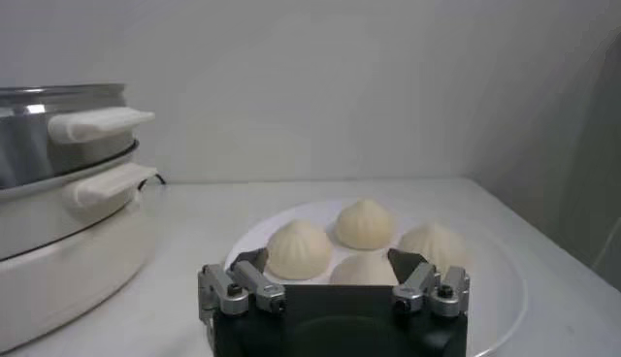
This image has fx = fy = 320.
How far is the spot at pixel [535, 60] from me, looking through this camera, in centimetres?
I'd say 60.0 centimetres.
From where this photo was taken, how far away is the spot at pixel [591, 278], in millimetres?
Depth: 363 millimetres.
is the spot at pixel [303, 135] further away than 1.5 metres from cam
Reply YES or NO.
NO
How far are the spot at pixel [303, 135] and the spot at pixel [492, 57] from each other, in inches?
15.4 inches or so.
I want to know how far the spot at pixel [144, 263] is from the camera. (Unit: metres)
0.417 metres.
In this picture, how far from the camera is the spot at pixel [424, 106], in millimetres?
Depth: 631 millimetres.
